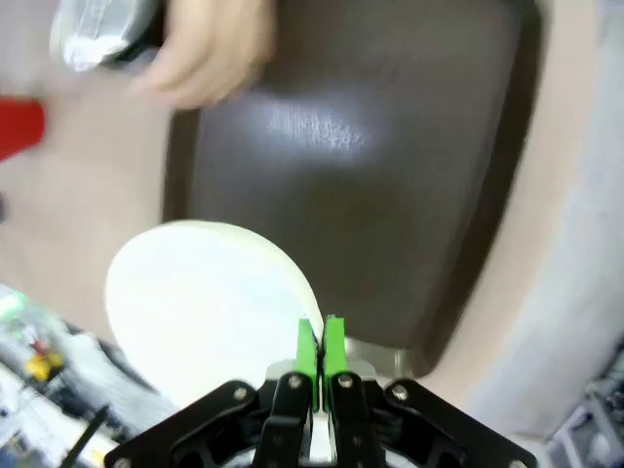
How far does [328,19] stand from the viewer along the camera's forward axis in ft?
0.800

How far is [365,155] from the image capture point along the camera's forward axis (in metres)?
0.280

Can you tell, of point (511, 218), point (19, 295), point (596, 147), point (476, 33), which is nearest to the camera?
point (476, 33)

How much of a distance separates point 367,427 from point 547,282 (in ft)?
4.729

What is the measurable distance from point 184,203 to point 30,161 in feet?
0.845

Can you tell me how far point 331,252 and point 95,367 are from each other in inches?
28.65

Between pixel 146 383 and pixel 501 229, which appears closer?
pixel 501 229

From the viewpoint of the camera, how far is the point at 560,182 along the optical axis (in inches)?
10.18

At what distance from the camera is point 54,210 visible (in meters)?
0.363

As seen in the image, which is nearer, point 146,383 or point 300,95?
point 300,95

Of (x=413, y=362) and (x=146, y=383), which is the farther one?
(x=146, y=383)

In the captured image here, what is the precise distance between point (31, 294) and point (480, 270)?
627 millimetres

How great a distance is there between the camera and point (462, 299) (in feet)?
0.961

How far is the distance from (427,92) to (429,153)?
0.050 metres

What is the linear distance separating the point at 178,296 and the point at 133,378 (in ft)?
2.182

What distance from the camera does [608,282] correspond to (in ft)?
3.742

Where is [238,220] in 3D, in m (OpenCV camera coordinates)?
(-0.072, -0.019, 0.319)

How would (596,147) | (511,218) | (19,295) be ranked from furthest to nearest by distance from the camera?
1. (596,147)
2. (19,295)
3. (511,218)

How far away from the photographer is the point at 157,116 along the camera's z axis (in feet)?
0.981

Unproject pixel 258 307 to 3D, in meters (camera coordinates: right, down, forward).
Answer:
(-0.027, 0.030, 0.160)

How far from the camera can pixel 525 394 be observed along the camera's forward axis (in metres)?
1.421

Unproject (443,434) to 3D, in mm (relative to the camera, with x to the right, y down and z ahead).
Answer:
(33, 50, 79)

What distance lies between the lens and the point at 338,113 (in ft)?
0.887
